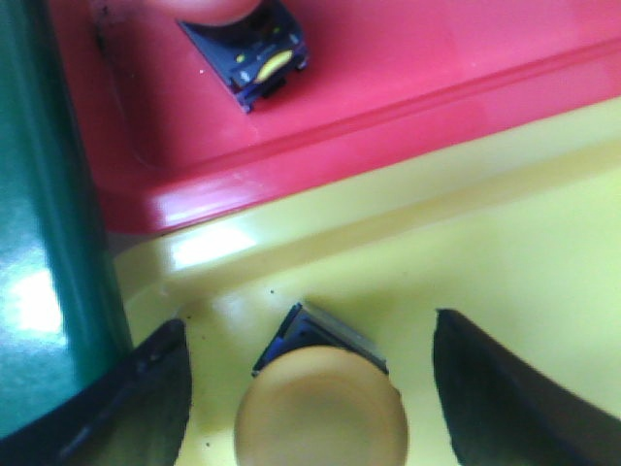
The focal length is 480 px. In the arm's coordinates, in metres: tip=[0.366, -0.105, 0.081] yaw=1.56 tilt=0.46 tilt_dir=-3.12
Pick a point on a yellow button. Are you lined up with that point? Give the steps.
Yellow button: pixel (320, 408)
Going straight down, the gripper lands at: (319, 352)
Error right in the image ≈ 0.000 m
Error up in the image ≈ -0.010 m
Image right, in the arm's axes = (cos(yaw), sin(yaw)) = (cos(1.56), sin(1.56)) = (0.011, 1.000)
Image up, in the arm's axes = (-sin(yaw), cos(yaw)) = (-1.000, 0.011)
Move = error right · image right + error up · image up = 0.000 · (0.011, 1.000) + (-0.010) · (-1.000, 0.011) = (0.010, 0.000) m
Target = tip + move = (0.366, -0.105) + (0.010, 0.000) = (0.376, -0.105) m
Length of the move = √(0.010² + 0.000²) = 0.010 m
Lined up (within 0.02 m)? 0.010 < 0.02, so yes
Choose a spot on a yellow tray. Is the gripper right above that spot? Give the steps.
Yellow tray: pixel (497, 228)
Going straight down, the gripper lands at: (319, 352)
Error right in the image ≈ 0.069 m
Error up in the image ≈ 0.034 m
Image right, in the arm's axes = (cos(yaw), sin(yaw)) = (cos(1.56), sin(1.56)) = (0.011, 1.000)
Image up, in the arm's axes = (-sin(yaw), cos(yaw)) = (-1.000, 0.011)
Move = error right · image right + error up · image up = 0.069 · (0.011, 1.000) + 0.034 · (-1.000, 0.011) = (-0.033, 0.069) m
Target = tip + move = (0.366, -0.105) + (-0.033, 0.069) = (0.333, -0.036) m
Length of the move = √((-0.033)² + 0.069²) = 0.076 m
Lined up (within 0.02 m)? 0.076 ≥ 0.02, so no
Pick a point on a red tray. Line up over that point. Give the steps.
Red tray: pixel (408, 78)
Going straight down, the gripper lands at: (319, 352)
Error right in the image ≈ 0.037 m
Error up in the image ≈ 0.093 m
Image right, in the arm's axes = (cos(yaw), sin(yaw)) = (cos(1.56), sin(1.56)) = (0.011, 1.000)
Image up, in the arm's axes = (-sin(yaw), cos(yaw)) = (-1.000, 0.011)
Move = error right · image right + error up · image up = 0.037 · (0.011, 1.000) + 0.093 · (-1.000, 0.011) = (-0.093, 0.038) m
Target = tip + move = (0.366, -0.105) + (-0.093, 0.038) = (0.273, -0.067) m
Length of the move = √((-0.093)² + 0.038²) = 0.100 m
Already lined up (within 0.02 m)? 0.100 ≥ 0.02, so no
